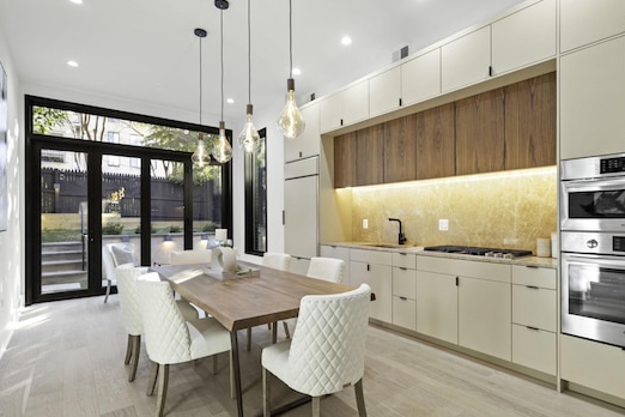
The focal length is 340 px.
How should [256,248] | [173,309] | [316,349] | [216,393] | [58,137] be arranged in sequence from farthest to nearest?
[256,248] → [58,137] → [216,393] → [173,309] → [316,349]

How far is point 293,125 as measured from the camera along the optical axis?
268 centimetres

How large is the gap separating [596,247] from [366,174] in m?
2.51

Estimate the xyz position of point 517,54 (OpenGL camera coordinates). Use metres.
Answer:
(1.60, 1.20, -2.56)

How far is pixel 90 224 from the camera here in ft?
18.0

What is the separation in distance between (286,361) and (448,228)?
2494mm

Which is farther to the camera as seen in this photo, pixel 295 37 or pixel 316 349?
pixel 295 37

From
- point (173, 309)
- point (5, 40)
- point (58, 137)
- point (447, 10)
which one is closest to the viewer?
point (173, 309)

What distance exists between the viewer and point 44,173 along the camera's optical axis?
5.19m

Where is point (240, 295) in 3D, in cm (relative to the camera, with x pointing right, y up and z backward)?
(-47, -57, -226)

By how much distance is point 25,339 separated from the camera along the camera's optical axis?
3.67m

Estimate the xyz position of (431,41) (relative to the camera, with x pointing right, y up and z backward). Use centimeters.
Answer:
(128, 178, -357)

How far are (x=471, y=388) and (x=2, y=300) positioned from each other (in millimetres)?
4413

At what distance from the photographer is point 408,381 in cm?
251

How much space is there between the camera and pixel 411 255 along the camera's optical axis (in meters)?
3.38

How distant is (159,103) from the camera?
5877 mm

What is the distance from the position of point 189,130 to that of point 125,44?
2.53 m

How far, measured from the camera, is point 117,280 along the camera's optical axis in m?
2.67

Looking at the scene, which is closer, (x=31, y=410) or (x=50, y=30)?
(x=31, y=410)

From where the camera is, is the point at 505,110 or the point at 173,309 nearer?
the point at 173,309

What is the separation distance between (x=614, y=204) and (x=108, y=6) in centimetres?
436

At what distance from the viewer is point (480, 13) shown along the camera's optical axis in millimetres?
3135

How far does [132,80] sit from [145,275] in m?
3.24
